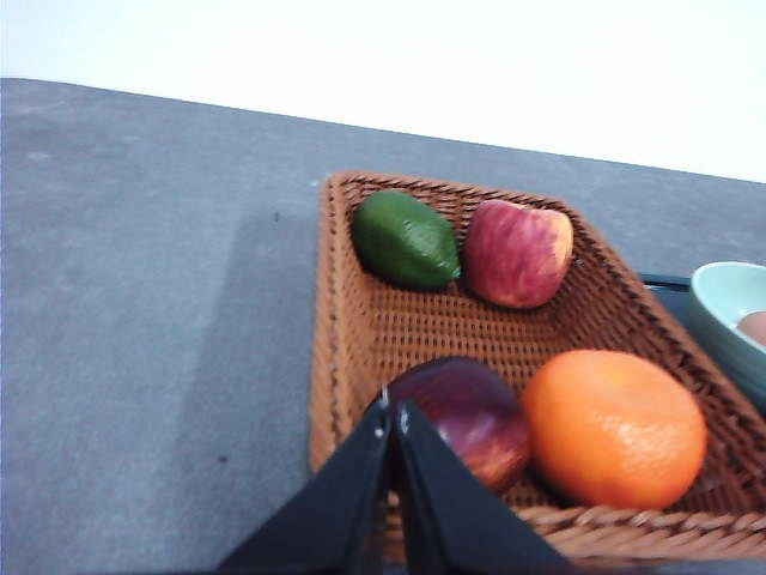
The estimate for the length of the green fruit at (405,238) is 83 mm.
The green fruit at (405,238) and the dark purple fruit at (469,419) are 167 mm apart.
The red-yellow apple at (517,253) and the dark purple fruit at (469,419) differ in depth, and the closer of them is the dark purple fruit.
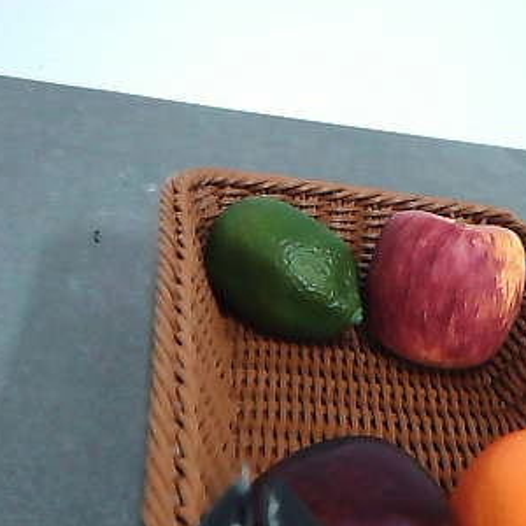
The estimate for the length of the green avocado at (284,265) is 82 mm.
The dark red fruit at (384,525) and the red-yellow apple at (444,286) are 158 mm apart.
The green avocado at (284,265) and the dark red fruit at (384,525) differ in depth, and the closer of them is the dark red fruit.
